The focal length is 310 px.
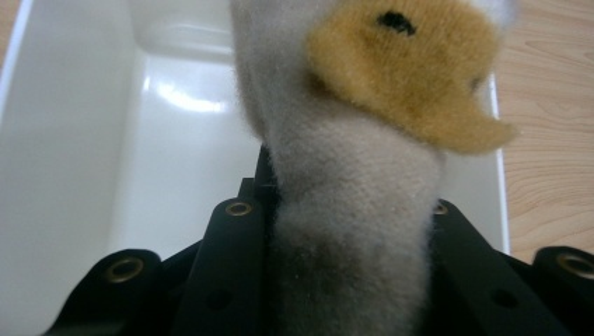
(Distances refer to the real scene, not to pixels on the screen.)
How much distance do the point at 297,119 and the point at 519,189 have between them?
0.918 feet

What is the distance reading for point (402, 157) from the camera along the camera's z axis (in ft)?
0.205

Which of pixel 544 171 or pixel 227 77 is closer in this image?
pixel 227 77

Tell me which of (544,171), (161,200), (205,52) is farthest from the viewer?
(544,171)

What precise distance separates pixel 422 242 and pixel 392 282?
11 millimetres

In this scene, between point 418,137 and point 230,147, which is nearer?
point 418,137

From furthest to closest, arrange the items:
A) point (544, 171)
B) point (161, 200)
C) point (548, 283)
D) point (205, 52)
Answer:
1. point (544, 171)
2. point (205, 52)
3. point (161, 200)
4. point (548, 283)

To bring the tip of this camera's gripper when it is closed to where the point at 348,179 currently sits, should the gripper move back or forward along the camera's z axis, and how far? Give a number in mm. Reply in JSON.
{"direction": "back", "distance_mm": 45}

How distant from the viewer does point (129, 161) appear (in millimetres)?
193

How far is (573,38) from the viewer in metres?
0.314

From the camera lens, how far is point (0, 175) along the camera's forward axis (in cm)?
11.0

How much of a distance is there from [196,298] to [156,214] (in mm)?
158

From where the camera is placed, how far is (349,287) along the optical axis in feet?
0.199

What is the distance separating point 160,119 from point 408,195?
18.5 cm

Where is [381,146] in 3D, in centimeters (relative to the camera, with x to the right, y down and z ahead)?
(1.7, -0.4, 6.2)

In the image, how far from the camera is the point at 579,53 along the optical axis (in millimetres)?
312

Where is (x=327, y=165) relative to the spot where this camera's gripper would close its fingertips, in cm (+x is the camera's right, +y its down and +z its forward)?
(0.2, 0.4, -4.4)

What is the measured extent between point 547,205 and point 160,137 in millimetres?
327

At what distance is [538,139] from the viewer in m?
0.281

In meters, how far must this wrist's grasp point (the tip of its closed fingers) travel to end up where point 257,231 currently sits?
0.044

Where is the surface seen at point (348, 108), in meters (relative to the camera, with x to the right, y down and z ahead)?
(0.011, -0.012, 0.063)

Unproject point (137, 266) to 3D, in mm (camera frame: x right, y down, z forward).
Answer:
(-33, 21, 63)

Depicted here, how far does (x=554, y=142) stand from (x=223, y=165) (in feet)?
0.997

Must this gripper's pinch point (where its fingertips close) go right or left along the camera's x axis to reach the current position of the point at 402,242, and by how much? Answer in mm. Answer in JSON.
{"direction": "right", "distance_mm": 17}

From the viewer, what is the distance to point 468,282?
0.185 ft

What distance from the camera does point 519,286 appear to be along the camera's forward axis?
0.181 feet

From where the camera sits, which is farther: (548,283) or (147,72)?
(147,72)
